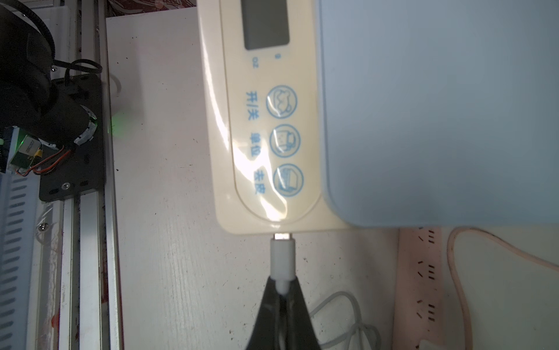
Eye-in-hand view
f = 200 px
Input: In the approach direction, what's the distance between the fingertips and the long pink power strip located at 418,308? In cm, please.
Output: 7.9 cm
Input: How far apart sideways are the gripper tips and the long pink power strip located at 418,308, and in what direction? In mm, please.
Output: right 161 mm
